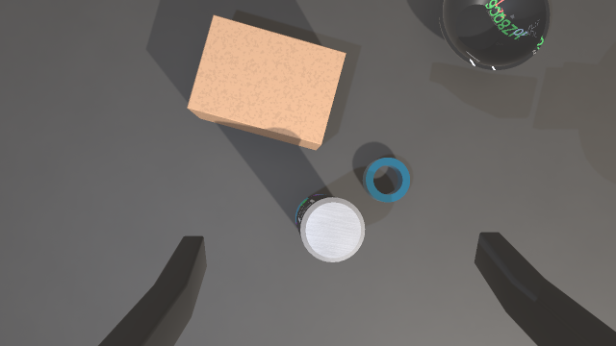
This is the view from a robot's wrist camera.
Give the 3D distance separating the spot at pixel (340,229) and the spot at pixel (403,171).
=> 15.1 cm
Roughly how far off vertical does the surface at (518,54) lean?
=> 31°
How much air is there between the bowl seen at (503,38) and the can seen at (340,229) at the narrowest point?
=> 19.5 cm
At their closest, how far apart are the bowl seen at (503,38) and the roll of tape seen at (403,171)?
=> 12.3 cm
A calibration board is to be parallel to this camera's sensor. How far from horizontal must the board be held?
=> 4°
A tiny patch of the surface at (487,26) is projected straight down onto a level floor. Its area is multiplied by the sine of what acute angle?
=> 90°
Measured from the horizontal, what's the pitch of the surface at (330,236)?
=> 0°
